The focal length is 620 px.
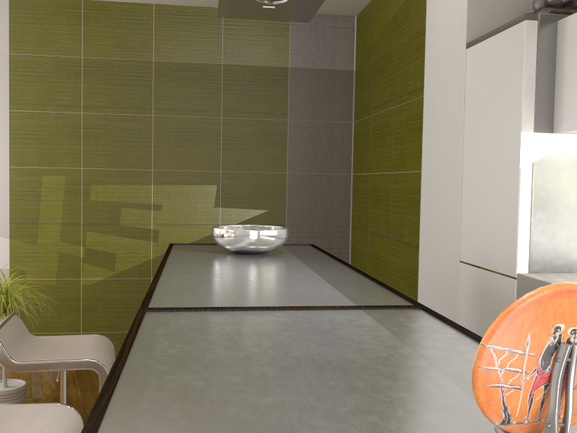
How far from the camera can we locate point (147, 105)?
15.6 feet

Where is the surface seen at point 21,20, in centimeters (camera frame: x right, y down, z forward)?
(-197, -144, 459)

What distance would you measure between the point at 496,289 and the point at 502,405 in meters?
2.04

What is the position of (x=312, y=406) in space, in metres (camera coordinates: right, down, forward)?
(0.03, 0.25, 0.81)

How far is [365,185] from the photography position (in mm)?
4619

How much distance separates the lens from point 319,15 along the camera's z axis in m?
4.90

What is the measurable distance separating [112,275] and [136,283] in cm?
19

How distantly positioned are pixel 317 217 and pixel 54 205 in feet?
6.62

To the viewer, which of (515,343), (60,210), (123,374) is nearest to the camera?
(515,343)

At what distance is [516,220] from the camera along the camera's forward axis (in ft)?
7.97

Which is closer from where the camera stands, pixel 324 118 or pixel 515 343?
pixel 515 343

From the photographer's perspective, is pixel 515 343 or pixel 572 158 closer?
pixel 515 343

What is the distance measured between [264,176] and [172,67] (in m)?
1.09

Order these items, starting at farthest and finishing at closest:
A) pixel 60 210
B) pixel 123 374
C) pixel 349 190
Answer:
pixel 349 190 > pixel 60 210 > pixel 123 374

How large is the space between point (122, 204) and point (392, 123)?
2.15 metres

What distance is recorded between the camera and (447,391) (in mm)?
878

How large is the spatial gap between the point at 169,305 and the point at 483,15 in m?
2.21

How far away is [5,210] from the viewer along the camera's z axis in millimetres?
4652

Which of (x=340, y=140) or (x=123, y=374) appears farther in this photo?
(x=340, y=140)

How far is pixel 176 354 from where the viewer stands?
3.42 feet

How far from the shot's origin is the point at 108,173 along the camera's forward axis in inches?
187

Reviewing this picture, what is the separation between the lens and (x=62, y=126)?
467cm

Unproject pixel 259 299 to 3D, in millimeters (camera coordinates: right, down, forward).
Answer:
(-72, 205, 1543)
